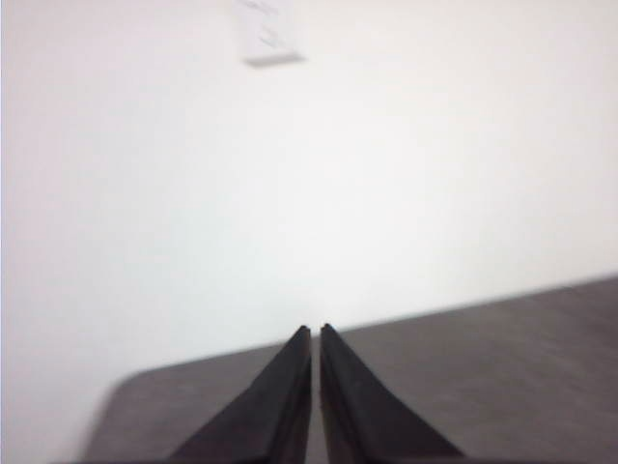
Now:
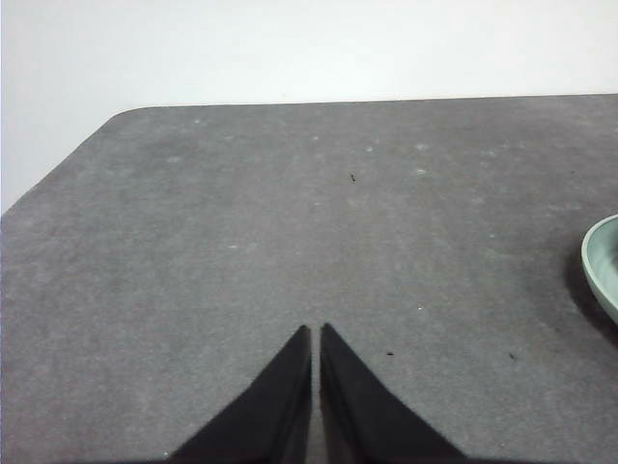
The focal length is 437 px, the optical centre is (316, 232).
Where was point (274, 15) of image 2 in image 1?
[240, 283]
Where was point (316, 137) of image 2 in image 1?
hidden
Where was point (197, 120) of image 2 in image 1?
[180, 385]
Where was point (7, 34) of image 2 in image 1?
[1, 336]
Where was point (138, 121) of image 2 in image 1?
[126, 396]
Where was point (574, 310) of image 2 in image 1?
out of view
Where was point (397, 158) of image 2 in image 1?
hidden
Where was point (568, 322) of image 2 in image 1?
out of view
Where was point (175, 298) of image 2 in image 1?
out of view
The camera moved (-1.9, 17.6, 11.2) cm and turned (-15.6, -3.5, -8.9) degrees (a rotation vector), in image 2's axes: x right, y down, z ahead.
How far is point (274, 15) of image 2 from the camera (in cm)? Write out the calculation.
In image 1: (240, 283)
Lens distortion: small
Without the rotation = (240, 283) rotated by (15.6, 3.5, 8.9) degrees = (269, 153)
Parallax in y = 153 - 15 = 138 px
Pixels from centre = 153 - 232 = -79 px
Depth = (focal length · move down - pixels from centre · move ahead) / parallax = (437 · 17.6 - (-79) · 11.2) / 138 = (7691.2 - (-884.8)) / 138 = 8576 / 138 = 62.1 cm
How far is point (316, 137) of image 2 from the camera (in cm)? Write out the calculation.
In image 1: hidden, so can't triangulate
Estimated depth ≈ 57.2 cm
